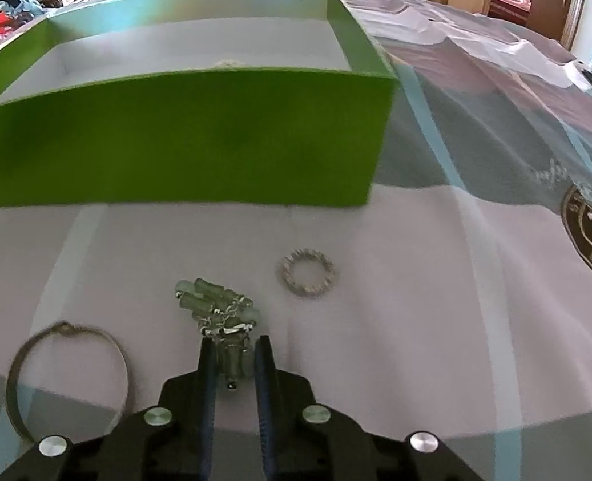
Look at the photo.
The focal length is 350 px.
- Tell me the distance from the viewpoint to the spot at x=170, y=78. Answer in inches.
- 4.6 inches
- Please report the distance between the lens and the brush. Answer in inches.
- not in this picture
